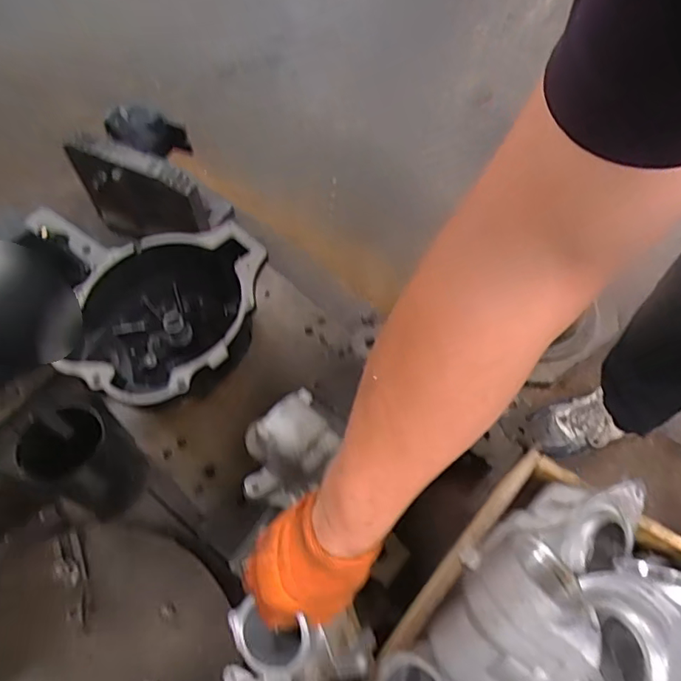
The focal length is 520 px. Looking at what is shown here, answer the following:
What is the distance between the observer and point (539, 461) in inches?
20.62

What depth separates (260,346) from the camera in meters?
0.948

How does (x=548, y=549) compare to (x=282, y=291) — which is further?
(x=282, y=291)

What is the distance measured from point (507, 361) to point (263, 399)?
0.685m

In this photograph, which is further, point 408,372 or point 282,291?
point 282,291

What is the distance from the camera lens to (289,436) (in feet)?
1.858

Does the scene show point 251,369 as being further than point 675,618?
Yes

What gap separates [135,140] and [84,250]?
0.268 metres

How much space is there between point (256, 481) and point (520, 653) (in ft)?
1.092

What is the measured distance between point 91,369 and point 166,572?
31.9 centimetres

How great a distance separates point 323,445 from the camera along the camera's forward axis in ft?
1.863

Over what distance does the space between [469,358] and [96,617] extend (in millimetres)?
718

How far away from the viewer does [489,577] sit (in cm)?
37.4

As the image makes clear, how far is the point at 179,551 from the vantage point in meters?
0.782

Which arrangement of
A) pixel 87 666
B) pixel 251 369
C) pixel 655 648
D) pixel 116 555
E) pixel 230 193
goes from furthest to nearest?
1. pixel 230 193
2. pixel 251 369
3. pixel 116 555
4. pixel 87 666
5. pixel 655 648

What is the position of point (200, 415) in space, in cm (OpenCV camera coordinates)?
(-24.3, 13.0, 90.3)

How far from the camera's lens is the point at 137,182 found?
1029mm

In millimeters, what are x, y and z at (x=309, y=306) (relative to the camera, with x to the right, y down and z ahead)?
(-60, -66, 1015)

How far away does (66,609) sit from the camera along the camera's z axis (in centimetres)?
74.2

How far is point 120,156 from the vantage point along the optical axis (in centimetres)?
102.2

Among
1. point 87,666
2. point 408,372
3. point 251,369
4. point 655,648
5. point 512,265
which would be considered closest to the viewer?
point 512,265

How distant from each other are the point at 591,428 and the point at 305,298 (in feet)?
1.930

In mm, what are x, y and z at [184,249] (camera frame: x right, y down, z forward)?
(-271, -158, 903)
